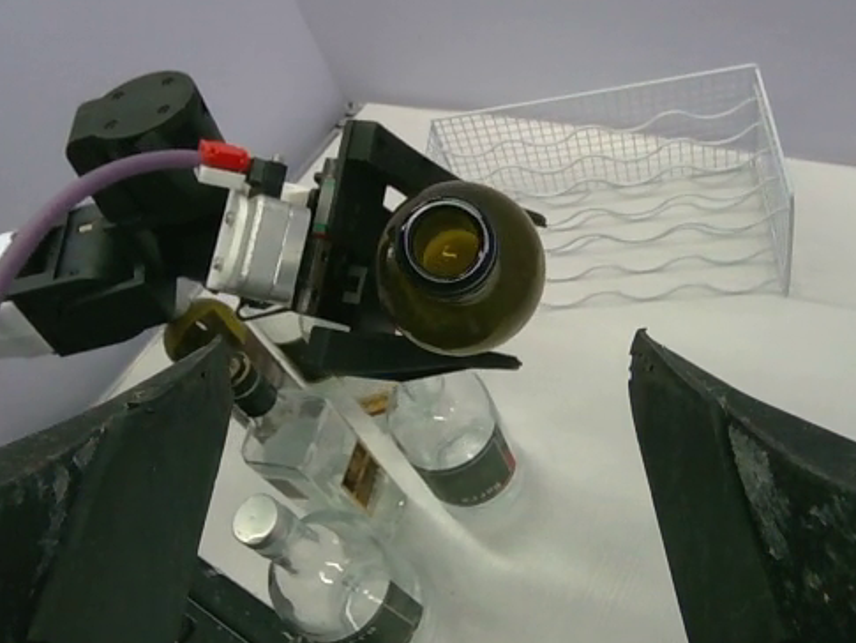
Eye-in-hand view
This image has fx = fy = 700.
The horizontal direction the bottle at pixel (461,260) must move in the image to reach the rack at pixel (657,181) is right.
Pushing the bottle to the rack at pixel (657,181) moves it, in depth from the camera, farther
